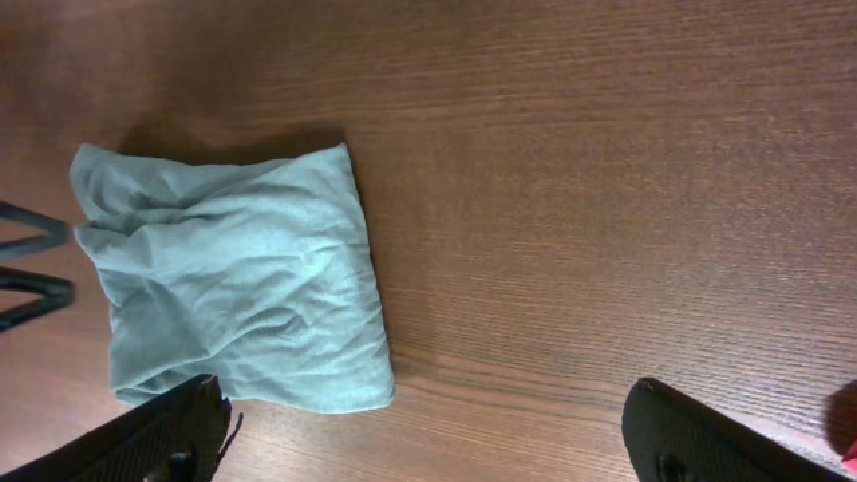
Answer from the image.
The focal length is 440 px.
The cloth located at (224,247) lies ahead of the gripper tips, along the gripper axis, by 17.2 centimeters.
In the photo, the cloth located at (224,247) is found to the left of the gripper.
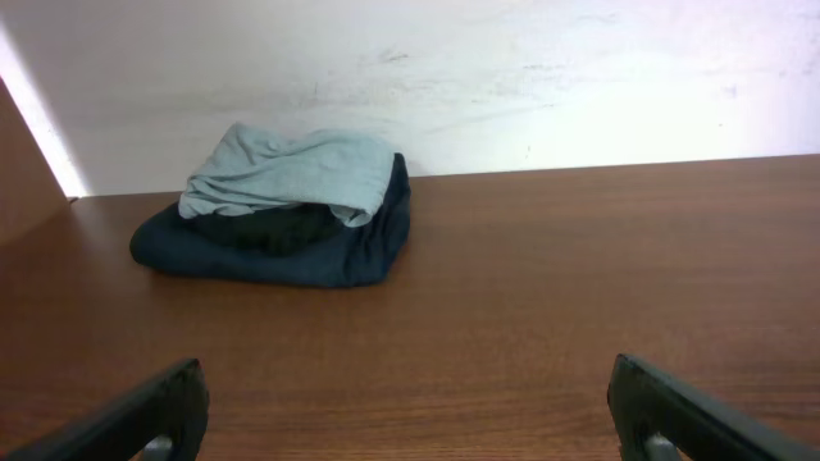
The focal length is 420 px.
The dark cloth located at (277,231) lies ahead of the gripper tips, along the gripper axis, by 29.5 centimeters.
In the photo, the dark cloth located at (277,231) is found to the left of the gripper.
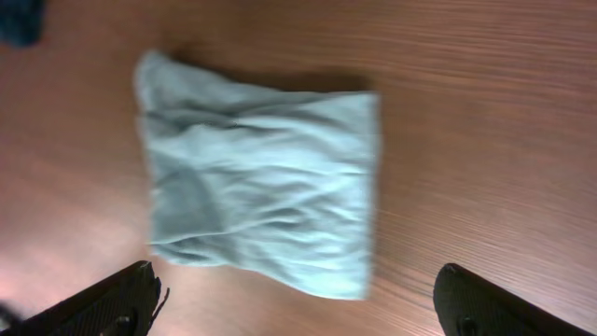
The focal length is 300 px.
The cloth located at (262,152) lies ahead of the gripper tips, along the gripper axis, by 15.0 centimeters.
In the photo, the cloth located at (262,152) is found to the left of the gripper.
